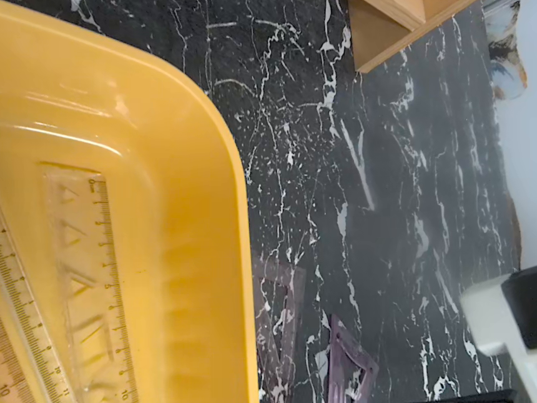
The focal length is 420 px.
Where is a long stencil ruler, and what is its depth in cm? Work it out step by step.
Position in the image: (77, 204)
Endpoints: (69, 345), (128, 336)
Size in pixels = √((128 − 69)² + (345 − 336)²) = 60 px
Real size ≈ 2.7 cm
Depth = focal length × real size ÷ size in pixels = 420 × 2.7 ÷ 60 = 18.9 cm
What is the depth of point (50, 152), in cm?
19.8
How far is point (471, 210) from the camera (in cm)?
50.7
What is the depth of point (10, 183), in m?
0.19
